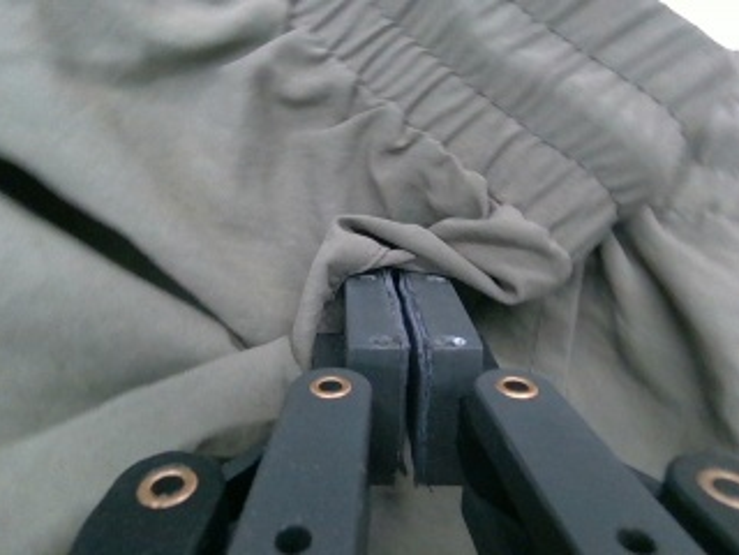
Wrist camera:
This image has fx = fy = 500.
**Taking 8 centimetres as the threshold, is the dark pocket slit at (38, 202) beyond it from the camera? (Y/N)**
Y

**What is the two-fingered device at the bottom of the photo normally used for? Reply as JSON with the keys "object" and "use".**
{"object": "gripper", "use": "grasping and holding things"}

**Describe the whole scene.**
A dark gripper reaches in from the bottom of the photo, with its two fingers close together at a fold of greyish-green fabric. The fabric fills most of the view and looks like a garment, with a gathered, stitched band running across the upper right. A dark, narrow gap shows in the cloth on the left.

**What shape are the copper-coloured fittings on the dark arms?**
Round, like rings

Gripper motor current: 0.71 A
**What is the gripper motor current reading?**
0.71 A

